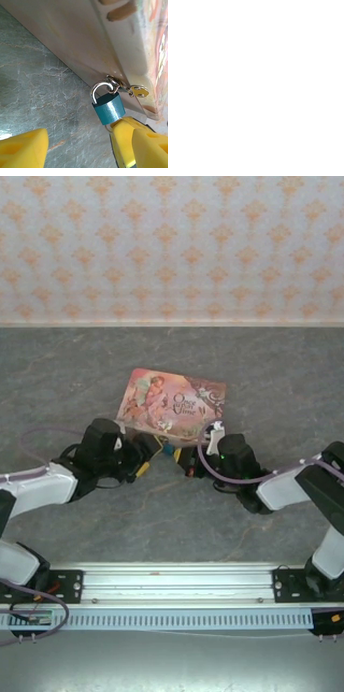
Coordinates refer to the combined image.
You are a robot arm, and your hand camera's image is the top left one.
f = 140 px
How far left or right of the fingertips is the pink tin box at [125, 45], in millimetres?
17 millimetres to the right
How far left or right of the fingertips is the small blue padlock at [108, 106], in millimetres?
15 millimetres to the right
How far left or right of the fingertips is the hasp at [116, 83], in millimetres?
21 millimetres to the right
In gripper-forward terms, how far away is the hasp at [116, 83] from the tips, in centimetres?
~3.0 centimetres
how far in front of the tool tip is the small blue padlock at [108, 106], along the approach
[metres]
~0.027 metres
